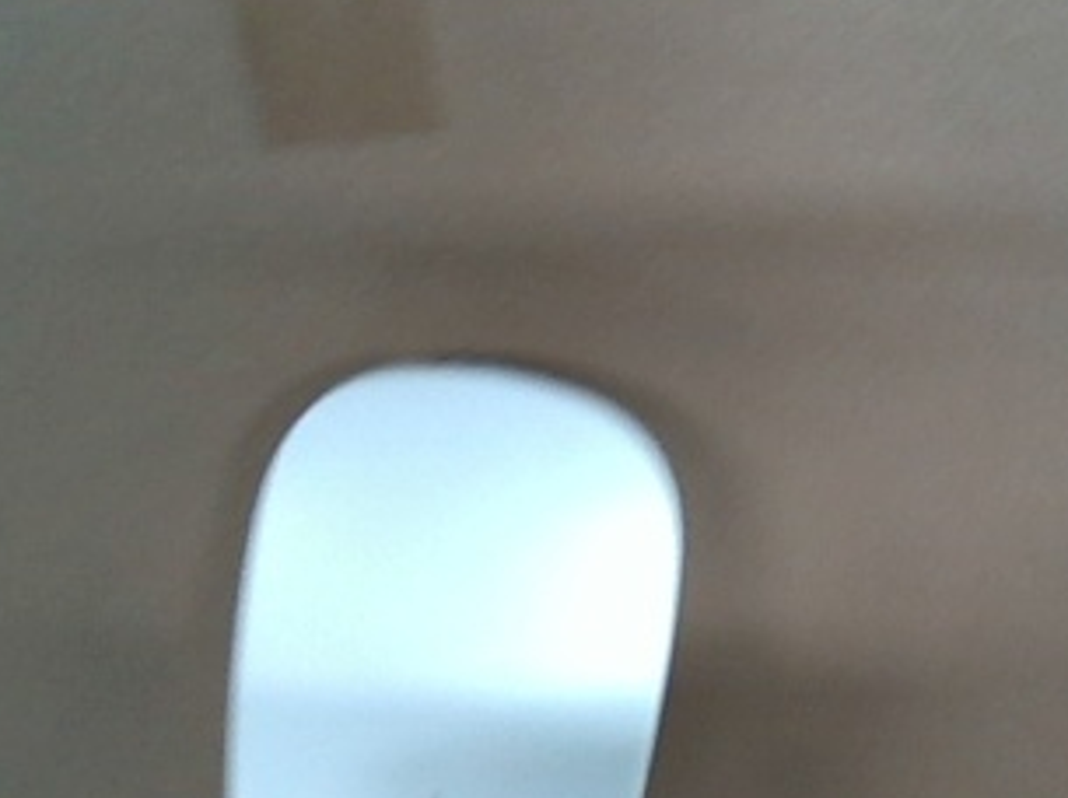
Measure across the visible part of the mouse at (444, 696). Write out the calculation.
True size ≈ 6.4 cm
Edges: (232, 670), (659, 724)
Apparent size = √((659 - 232)² + (724 - 670)²) = 430 px
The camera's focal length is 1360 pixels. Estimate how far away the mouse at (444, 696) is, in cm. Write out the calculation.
Depth = focal length × true size / apparent size = 1360 × 6.4 / 430 = 20.2 cm
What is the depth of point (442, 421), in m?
0.191
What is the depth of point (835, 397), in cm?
19.2
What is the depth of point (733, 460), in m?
0.196
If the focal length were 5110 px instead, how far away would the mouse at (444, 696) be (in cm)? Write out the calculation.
Depth = focal length × true size / apparent size = 5110 × 6.4 / 430 = 76.1 cm
